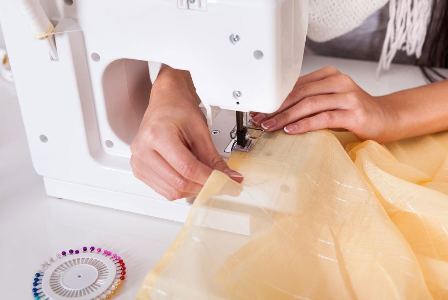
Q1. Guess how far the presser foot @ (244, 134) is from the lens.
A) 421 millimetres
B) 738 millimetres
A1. B

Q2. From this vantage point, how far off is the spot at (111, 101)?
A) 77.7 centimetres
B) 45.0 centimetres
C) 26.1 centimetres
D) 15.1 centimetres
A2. A

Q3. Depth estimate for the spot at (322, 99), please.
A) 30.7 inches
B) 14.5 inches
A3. A

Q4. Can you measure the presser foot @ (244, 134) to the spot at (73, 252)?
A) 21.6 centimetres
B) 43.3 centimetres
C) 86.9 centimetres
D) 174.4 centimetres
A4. A

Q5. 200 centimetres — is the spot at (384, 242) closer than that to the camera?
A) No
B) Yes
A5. B

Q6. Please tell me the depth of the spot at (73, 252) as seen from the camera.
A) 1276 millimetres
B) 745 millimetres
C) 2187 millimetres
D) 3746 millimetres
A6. B

